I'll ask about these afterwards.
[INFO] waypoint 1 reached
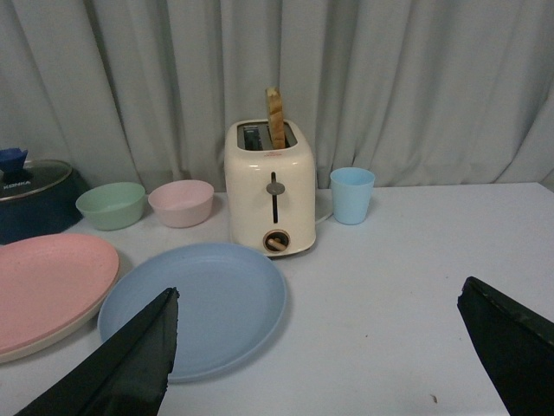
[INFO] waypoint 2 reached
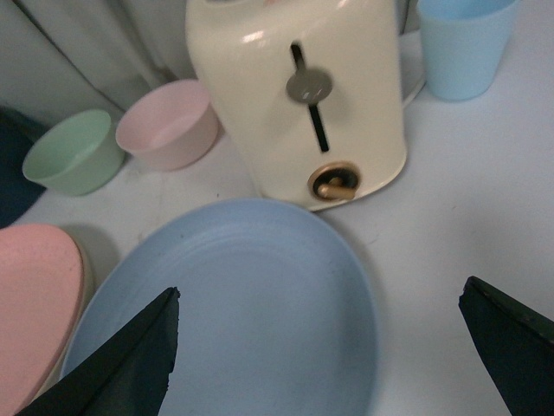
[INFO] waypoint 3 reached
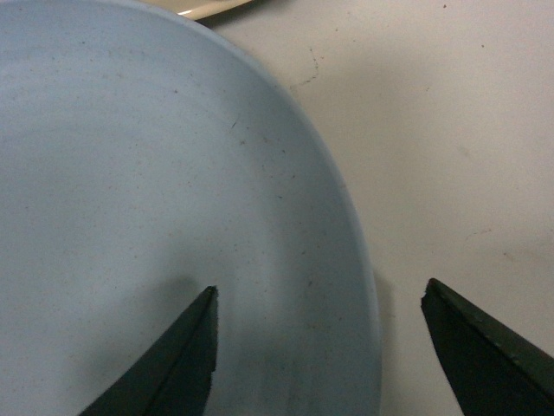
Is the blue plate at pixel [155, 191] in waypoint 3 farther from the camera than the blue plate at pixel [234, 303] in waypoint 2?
no
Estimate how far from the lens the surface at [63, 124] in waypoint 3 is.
about 0.131 m
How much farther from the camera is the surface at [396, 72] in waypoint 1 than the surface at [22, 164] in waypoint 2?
0.173 m
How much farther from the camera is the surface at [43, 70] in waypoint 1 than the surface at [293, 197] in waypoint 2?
0.294 m
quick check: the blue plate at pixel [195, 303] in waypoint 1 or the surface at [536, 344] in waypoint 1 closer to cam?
the surface at [536, 344] in waypoint 1
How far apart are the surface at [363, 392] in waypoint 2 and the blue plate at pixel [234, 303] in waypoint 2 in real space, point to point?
about 0.114 m
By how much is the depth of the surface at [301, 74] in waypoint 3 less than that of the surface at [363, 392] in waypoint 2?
0.048 m
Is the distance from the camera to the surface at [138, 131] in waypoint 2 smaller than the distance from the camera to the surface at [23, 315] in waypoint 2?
no
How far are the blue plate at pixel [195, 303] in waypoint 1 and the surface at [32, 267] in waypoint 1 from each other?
about 0.281 m
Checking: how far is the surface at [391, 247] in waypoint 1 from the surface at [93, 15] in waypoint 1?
about 0.609 m
